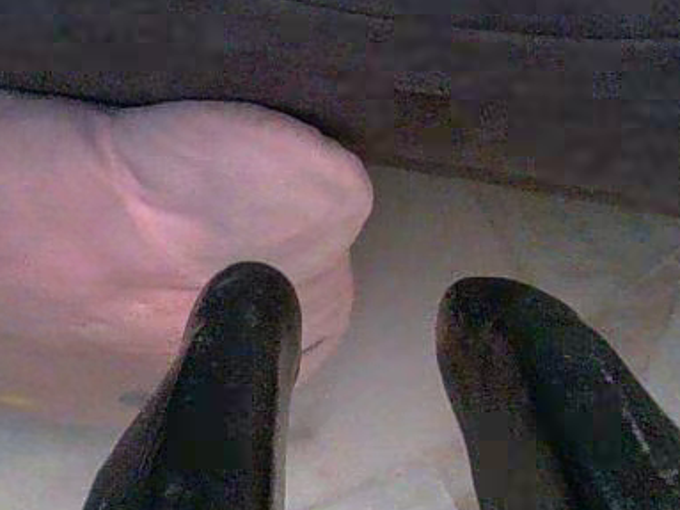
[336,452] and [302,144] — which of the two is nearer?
[302,144]

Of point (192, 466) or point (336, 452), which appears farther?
point (336, 452)

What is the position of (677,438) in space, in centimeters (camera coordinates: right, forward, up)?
(3.0, 6.6, -1.7)

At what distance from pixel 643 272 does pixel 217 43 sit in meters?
0.543

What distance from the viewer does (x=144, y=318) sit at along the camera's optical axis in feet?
1.316

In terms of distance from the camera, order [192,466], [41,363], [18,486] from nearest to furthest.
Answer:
[192,466]
[41,363]
[18,486]

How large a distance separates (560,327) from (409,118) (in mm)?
265

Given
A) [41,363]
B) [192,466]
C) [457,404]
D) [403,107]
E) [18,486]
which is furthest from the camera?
[18,486]

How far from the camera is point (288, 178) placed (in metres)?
0.347

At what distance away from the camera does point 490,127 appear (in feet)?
1.104

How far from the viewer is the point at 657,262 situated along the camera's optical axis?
70.9cm

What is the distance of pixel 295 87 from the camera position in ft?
1.051

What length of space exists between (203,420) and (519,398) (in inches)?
1.29

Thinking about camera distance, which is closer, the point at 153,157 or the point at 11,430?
the point at 153,157

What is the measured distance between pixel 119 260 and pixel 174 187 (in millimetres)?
55

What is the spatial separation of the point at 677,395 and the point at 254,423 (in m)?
0.719

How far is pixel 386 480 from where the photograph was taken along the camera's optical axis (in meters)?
0.644

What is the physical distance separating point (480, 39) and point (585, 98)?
59mm

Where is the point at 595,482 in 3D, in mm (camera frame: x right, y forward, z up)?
(22, 63, -20)

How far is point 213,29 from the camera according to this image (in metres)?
0.289

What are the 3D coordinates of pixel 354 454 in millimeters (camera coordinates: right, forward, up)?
(12, 645, -181)

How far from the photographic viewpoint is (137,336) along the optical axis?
411mm

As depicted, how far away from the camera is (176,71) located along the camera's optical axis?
1.054ft
